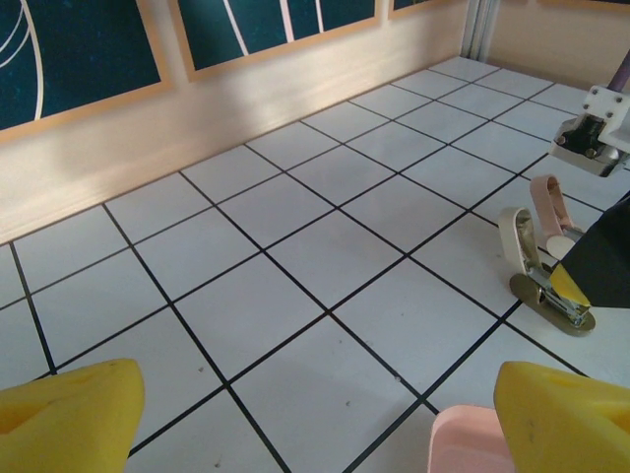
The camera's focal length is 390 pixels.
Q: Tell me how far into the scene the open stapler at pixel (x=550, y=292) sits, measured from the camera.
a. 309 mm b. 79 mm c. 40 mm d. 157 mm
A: a. 309 mm
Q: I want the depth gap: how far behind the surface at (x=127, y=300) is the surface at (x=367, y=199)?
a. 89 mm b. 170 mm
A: a. 89 mm
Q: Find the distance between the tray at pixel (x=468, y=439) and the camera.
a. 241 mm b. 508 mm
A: a. 241 mm
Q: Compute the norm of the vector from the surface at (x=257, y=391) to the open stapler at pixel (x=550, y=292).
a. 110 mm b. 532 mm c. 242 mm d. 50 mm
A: c. 242 mm
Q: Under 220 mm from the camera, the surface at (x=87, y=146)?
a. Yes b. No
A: b. No
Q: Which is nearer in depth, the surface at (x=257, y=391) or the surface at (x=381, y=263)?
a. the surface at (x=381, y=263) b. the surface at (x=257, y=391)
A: b. the surface at (x=257, y=391)
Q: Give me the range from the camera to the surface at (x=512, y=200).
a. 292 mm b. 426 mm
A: b. 426 mm
